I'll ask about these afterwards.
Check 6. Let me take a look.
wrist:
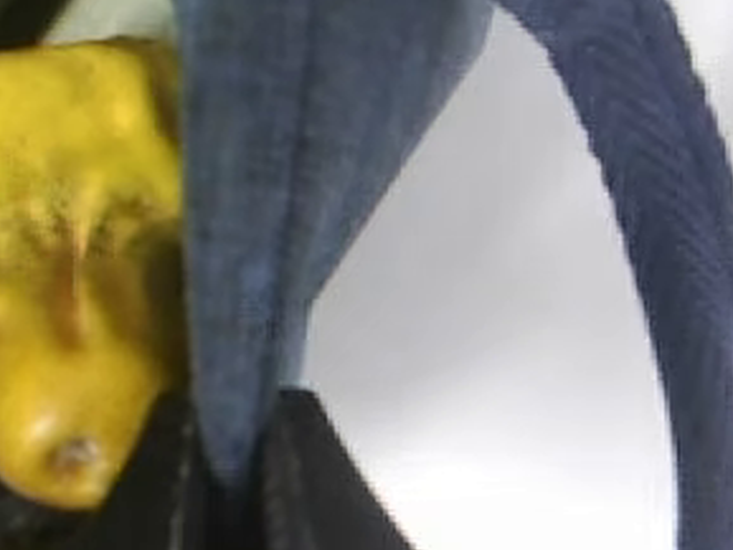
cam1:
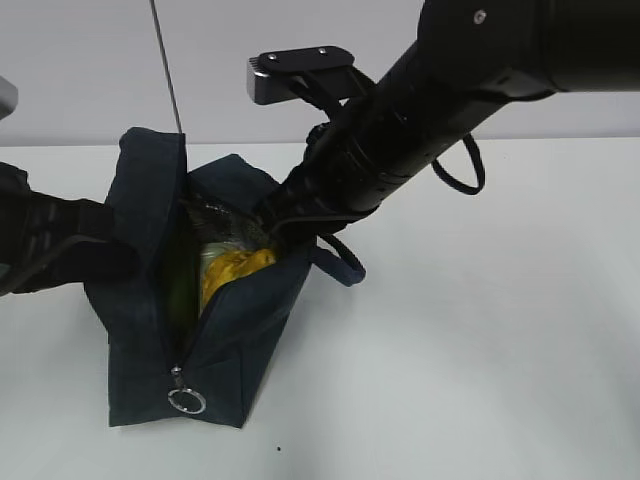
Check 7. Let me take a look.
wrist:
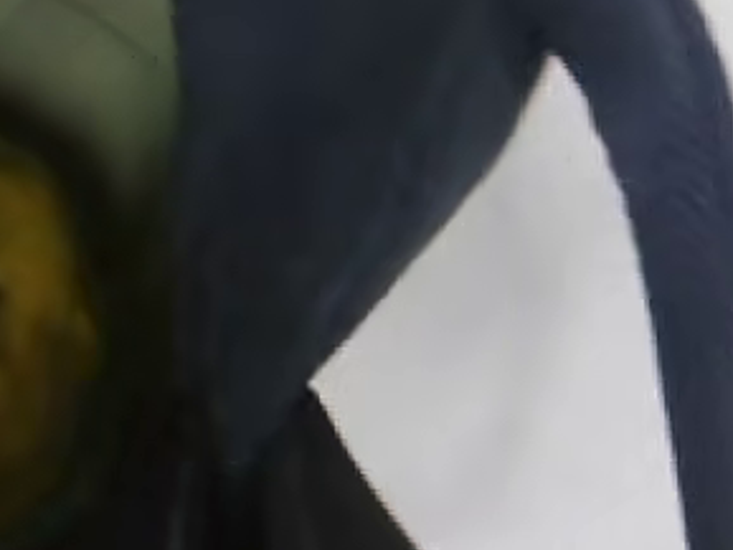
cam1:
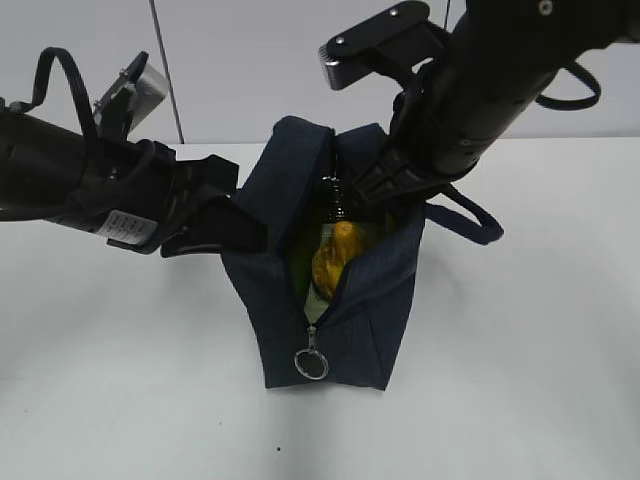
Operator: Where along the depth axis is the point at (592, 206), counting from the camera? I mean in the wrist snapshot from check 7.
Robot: Approximately 12.8 inches.
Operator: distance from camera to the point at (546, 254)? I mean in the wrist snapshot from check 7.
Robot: Its depth is about 12.7 inches.
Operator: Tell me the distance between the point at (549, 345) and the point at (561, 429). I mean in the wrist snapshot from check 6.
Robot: 0.7 inches
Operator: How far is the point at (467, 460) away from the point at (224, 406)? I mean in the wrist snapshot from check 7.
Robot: I get 8.2 inches.
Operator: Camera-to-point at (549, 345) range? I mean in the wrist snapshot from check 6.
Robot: About 11.2 inches from the camera.
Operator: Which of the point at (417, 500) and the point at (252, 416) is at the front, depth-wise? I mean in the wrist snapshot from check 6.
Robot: The point at (252, 416) is closest.
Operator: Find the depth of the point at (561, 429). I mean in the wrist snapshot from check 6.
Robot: 11.1 inches or so.
